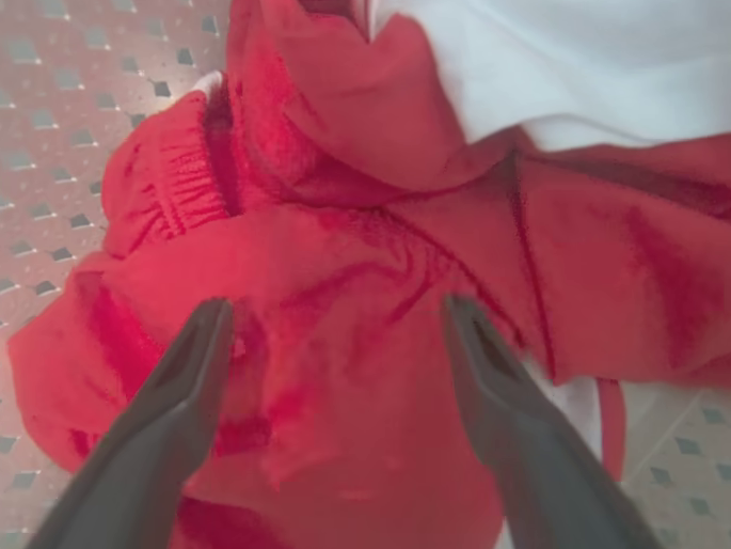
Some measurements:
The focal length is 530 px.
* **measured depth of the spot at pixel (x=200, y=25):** 5.6 in
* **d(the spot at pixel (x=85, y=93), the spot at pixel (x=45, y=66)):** 0.5 in
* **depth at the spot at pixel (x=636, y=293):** 4.5 in
